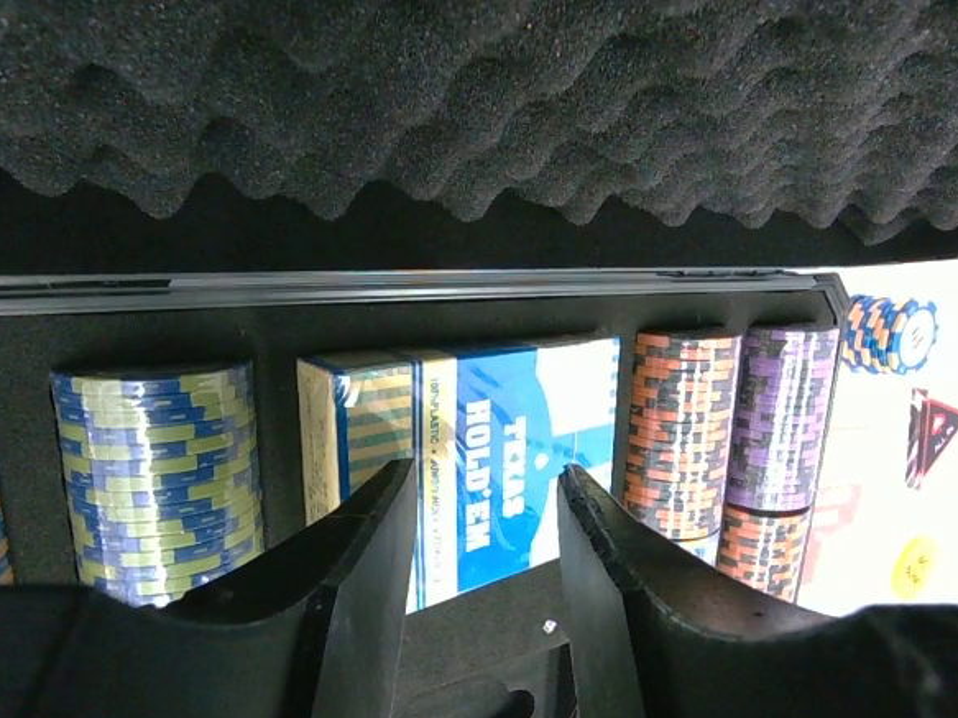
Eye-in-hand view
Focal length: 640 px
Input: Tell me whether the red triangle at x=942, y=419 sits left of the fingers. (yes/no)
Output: No.
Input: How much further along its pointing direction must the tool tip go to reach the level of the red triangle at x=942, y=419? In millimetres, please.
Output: Looks like 167 mm.
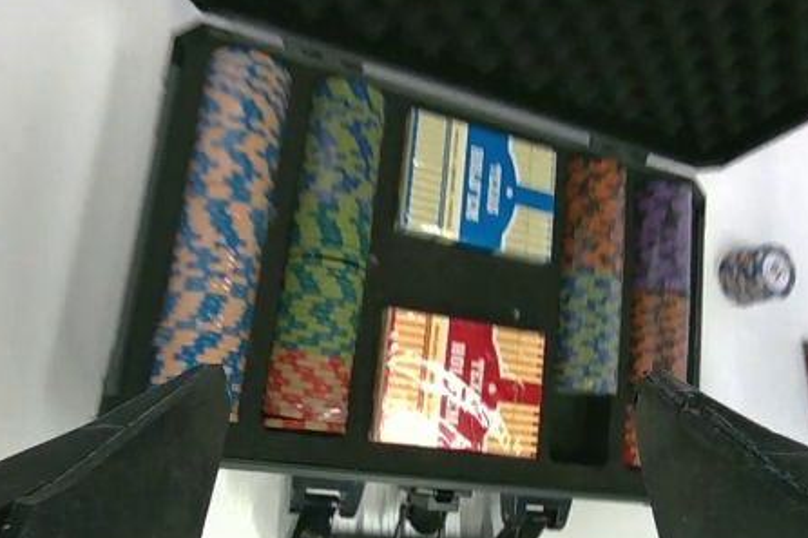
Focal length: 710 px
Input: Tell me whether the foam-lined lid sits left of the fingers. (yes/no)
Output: No.
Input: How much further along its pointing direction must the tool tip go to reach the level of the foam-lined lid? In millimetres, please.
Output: Looks like 252 mm.
